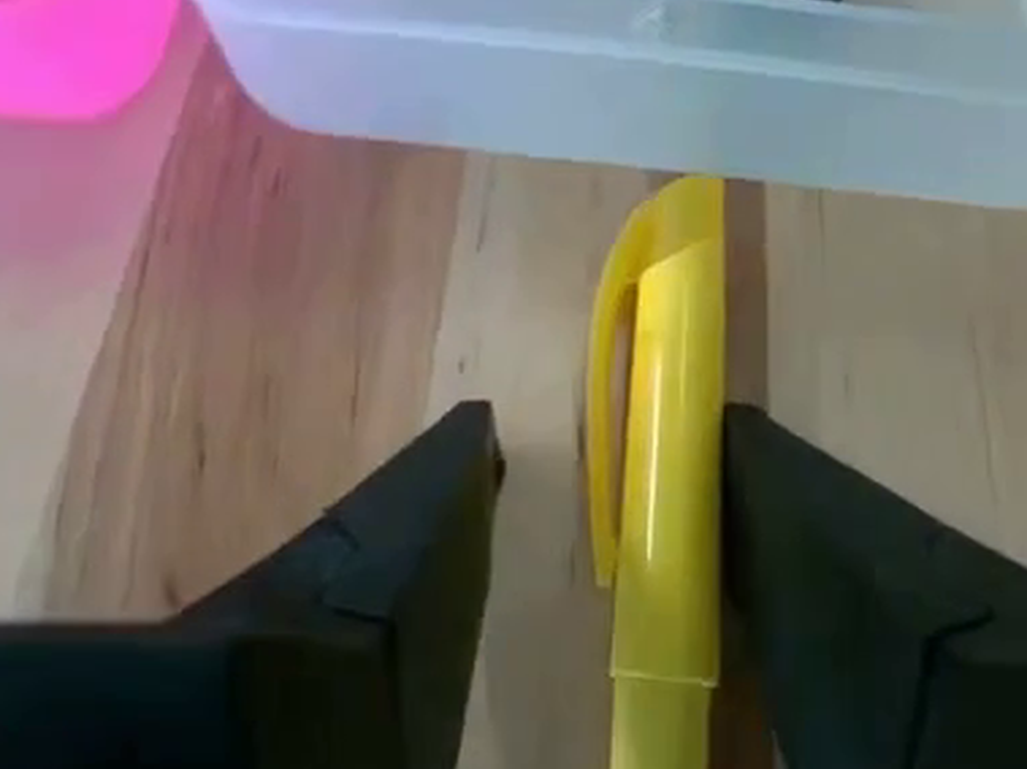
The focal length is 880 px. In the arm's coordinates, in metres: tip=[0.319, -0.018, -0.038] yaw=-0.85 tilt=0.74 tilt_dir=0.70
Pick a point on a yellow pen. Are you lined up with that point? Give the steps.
Yellow pen: at (665, 486)
Going straight down, the gripper lands at: (616, 458)
Offset right in the image: about 0.003 m
Offset up in the image: about -0.008 m
Image right, in the arm's axes = (cos(yaw), sin(yaw)) = (cos(-0.85), sin(-0.85)) = (0.660, -0.751)
Image up, in the arm's axes = (-sin(yaw), cos(yaw)) = (0.751, 0.660)
Move = offset right * image right + offset up * image up = 0.003 * (0.660, -0.751) + (-0.008) * (0.751, 0.660) = (-0.004, -0.008) m
Goal = tip + move = (0.319, -0.018) + (-0.004, -0.008) = (0.315, -0.026) m
Distance to move = sqrt((-0.004)^2 + (-0.008)^2) = 0.009 m
Lined up (within 0.02 m)? 0.009 < 0.02, so yes
